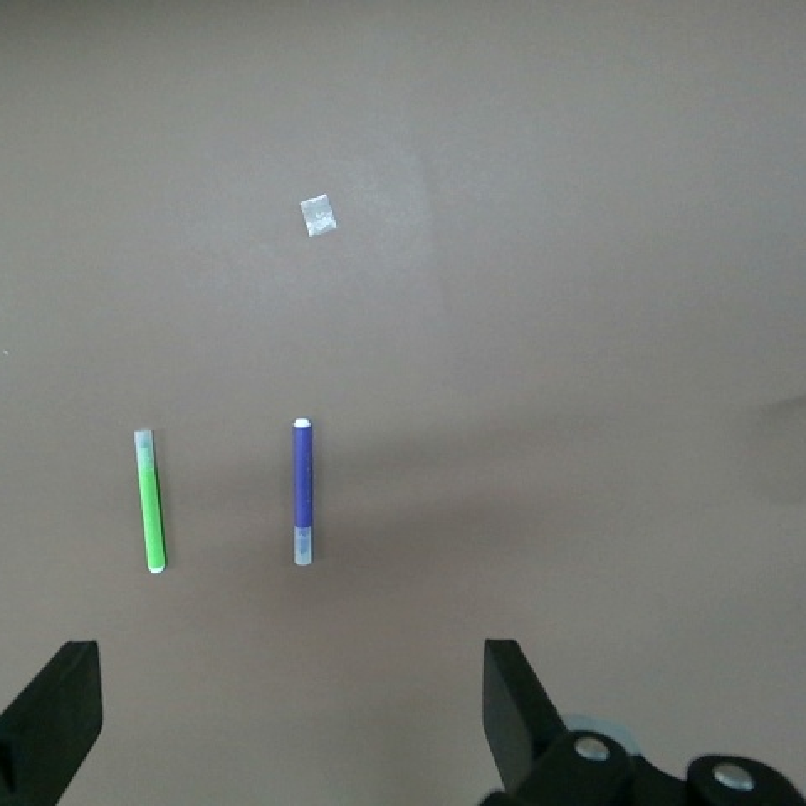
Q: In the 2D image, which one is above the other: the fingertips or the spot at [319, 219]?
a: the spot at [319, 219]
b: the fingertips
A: a: the spot at [319, 219]
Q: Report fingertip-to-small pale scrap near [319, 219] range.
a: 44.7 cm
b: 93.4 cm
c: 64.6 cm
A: a: 44.7 cm
